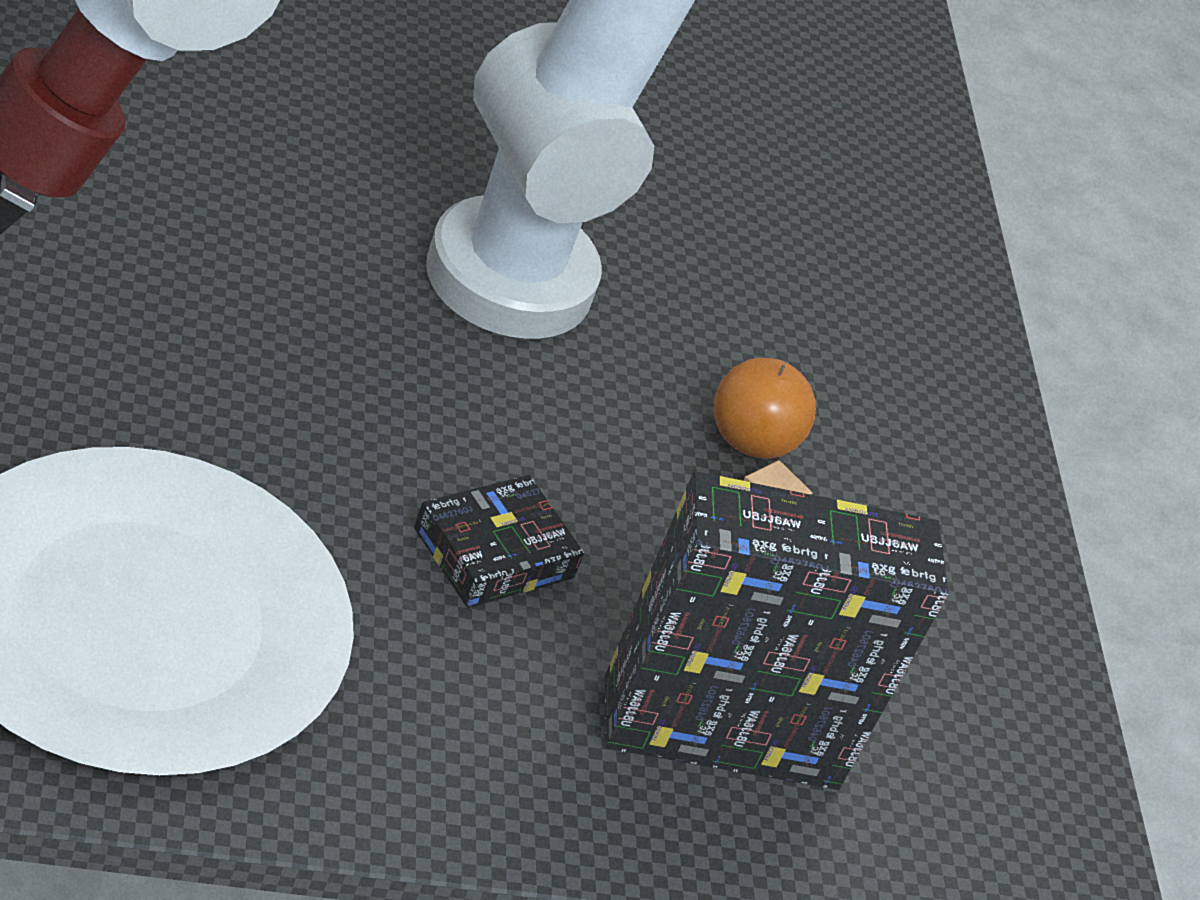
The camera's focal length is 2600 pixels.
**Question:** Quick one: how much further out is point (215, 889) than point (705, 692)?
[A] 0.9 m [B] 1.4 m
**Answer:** A

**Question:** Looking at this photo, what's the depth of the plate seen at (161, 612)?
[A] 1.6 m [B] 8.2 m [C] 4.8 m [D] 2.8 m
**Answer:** A

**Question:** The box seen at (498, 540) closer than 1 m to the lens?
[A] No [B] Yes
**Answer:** A

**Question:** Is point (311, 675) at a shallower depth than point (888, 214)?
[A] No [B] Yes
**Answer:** B

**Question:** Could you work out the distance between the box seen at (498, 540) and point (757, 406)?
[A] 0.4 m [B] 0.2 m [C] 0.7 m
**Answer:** B

